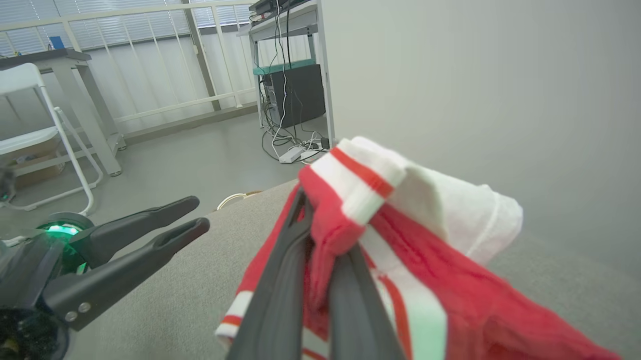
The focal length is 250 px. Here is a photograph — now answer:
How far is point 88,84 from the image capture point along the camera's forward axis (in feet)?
7.418

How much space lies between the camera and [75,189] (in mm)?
1870

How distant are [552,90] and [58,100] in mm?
3013

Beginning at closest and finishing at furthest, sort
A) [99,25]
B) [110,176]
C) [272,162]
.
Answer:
[272,162], [110,176], [99,25]

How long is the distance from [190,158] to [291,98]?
3.230ft

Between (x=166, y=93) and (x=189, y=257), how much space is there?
9.715 feet

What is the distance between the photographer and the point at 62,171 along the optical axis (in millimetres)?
2130

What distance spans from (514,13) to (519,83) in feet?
0.435

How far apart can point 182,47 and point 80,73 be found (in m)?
0.945

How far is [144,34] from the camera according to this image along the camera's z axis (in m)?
2.377

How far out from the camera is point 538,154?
0.494m

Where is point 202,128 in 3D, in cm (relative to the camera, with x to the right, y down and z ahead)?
(-136.5, -58.1, 287.2)

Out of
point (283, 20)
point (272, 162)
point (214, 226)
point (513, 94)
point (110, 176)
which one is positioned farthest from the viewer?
point (110, 176)

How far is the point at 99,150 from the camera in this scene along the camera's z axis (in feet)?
6.577

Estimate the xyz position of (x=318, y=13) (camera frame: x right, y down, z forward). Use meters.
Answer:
(0.001, -0.606, 0.894)

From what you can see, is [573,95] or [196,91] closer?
[573,95]

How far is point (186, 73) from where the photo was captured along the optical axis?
2.678m

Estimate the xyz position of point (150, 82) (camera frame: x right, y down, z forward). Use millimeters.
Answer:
(-1788, -1019, 2571)

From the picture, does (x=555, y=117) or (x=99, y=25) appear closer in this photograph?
(x=555, y=117)

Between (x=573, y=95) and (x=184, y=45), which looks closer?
(x=573, y=95)

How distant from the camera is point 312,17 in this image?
1.113 m

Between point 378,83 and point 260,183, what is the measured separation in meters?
0.885

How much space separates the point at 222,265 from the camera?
0.319 meters
